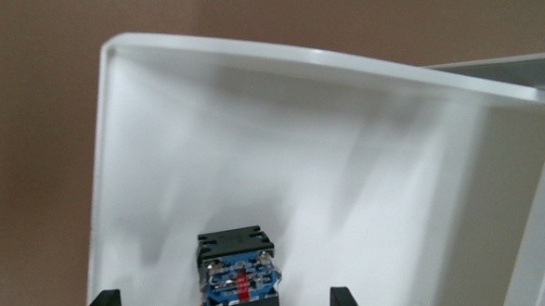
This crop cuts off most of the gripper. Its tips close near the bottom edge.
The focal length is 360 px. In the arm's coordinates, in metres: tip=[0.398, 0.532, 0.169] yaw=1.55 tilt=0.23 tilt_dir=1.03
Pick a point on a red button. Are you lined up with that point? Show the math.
Red button: at (240, 297)
Going straight down, the gripper lands at: (226, 295)
Error right in the image ~ 0.006 m
Error up in the image ~ 0.000 m
Image right, in the arm's axes = (cos(yaw), sin(yaw)) = (cos(1.55), sin(1.55)) = (0.021, 1.000)
Image up, in the arm's axes = (-sin(yaw), cos(yaw)) = (-1.000, 0.021)
Move = error right * image right + error up * image up = 0.006 * (0.021, 1.000) + 0.000 * (-1.000, 0.021) = (0.000, 0.006) m
Goal = tip + move = (0.398, 0.532) + (0.000, 0.006) = (0.398, 0.538) m
Length of the move = sqrt(0.000**2 + 0.006**2) = 0.006 m
Lined up (within 0.02 m)? 0.006 < 0.02, so yes
